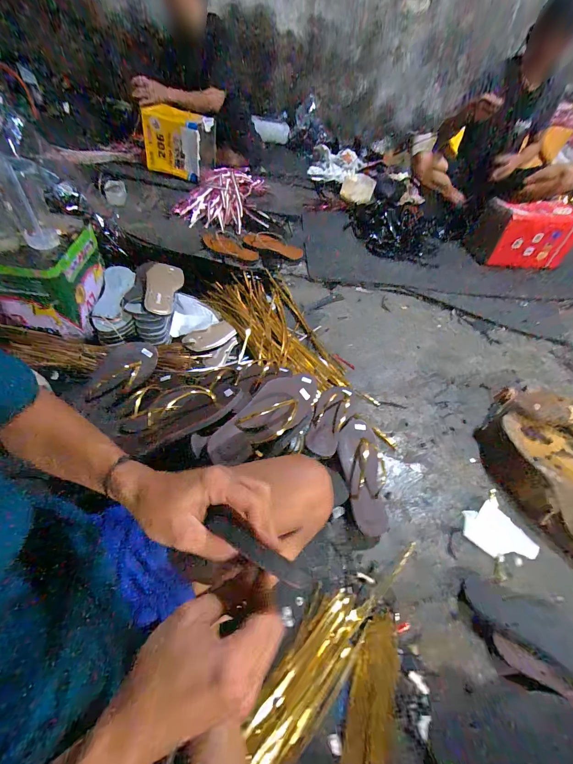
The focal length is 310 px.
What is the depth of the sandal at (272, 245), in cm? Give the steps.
Endpoints: (242, 236), (303, 254)
True span: about 25.2 cm
Apparent span = sqrt((303 - 242)^2 + (254 - 236)^2) = 64 px
Distance from the camera = focal length * true span / apparent span = 310 * 25.2 / 64 = 122.1 cm
